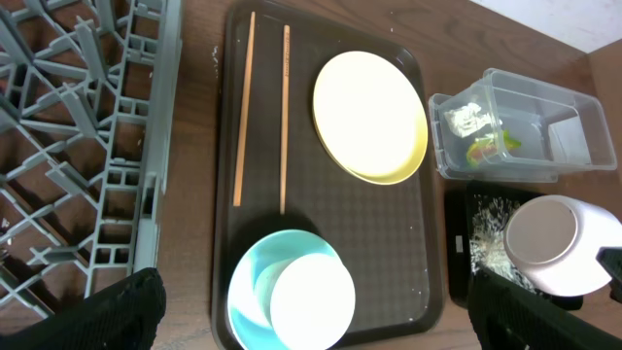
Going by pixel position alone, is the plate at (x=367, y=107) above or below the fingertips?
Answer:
Above.
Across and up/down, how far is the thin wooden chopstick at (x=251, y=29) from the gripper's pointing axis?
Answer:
0.075 meters to the left / 0.063 meters up.
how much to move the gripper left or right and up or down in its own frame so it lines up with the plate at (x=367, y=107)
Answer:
0.075 meters to the right / 0.036 meters down.
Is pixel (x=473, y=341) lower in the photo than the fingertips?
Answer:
Yes.
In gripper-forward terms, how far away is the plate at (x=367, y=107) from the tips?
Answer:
Around 0.364 meters.
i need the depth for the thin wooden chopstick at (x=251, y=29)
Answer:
Around 0.379 meters.
